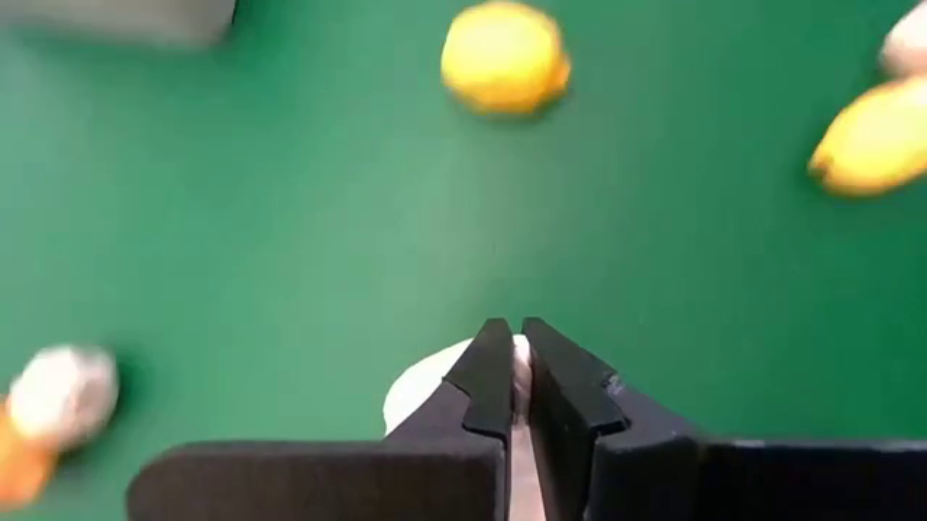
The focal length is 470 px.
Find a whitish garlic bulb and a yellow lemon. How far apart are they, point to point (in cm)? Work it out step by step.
Whitish garlic bulb: pixel (65, 388), depth ~ 25.0 cm
Yellow lemon: pixel (503, 57), depth ~ 24.0 cm
Difference across the image ~ 29.1 cm
Depth difference = 25.0 - 24.0 = 1.0 cm
Total distance = sqrt(difference across the image**2 + depth difference**2) = sqrt(29.1**2 + 1.0**2) = 29.1 cm
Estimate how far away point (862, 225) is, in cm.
26.5
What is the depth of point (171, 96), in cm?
29.3
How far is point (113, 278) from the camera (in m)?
0.286
